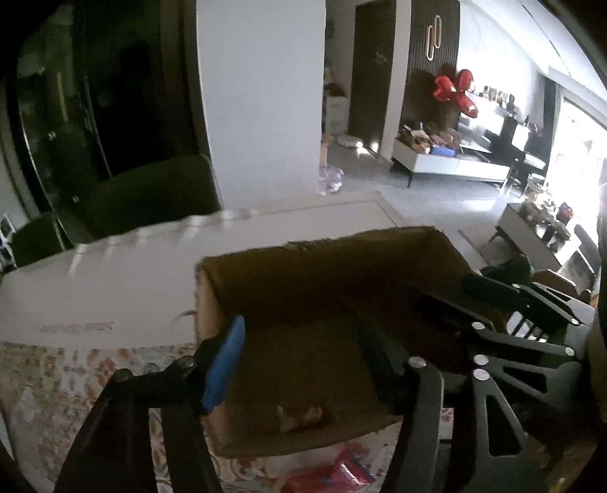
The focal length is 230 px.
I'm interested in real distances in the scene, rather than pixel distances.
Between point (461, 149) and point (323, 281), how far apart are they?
2.800 m

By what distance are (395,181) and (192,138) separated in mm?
1871

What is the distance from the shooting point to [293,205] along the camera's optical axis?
1.632 ft

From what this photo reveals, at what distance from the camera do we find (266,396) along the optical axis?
22.1cm

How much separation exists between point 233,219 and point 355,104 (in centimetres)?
302.9

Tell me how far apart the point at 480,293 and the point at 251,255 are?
0.603ft

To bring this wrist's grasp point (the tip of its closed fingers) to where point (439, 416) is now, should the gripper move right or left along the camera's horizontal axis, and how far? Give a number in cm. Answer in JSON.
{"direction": "right", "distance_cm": 4.2}

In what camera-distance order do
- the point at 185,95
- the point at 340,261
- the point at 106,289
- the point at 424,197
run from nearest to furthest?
the point at 340,261
the point at 106,289
the point at 185,95
the point at 424,197

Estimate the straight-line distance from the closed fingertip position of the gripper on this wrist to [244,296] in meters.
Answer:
0.100

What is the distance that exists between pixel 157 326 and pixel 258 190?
111.7 cm

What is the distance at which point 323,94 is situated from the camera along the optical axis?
8.975 ft

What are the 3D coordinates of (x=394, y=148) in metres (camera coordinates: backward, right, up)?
(-2.034, 0.948, 1.099)

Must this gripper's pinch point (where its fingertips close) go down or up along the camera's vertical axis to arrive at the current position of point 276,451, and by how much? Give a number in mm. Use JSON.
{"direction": "down", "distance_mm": 70}

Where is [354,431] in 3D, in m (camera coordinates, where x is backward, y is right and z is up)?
(-0.104, 0.031, -0.100)

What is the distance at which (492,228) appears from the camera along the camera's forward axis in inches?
66.75

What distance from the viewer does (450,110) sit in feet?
5.435

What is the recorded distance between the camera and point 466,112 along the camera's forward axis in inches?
59.01

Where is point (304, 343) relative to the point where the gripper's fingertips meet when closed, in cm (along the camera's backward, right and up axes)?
(-13.9, 0.5, -6.8)

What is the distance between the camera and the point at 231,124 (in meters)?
0.974

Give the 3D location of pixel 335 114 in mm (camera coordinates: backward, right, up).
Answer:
(-2825, 492, 2020)

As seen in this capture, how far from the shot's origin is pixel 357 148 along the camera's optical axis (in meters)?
2.707

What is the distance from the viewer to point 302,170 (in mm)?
1277

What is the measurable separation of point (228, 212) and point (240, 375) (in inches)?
13.54

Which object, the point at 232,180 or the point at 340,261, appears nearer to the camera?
the point at 340,261

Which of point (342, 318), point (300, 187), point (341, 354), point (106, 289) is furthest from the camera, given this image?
point (300, 187)

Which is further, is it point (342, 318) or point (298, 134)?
point (298, 134)

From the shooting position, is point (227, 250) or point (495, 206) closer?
point (227, 250)
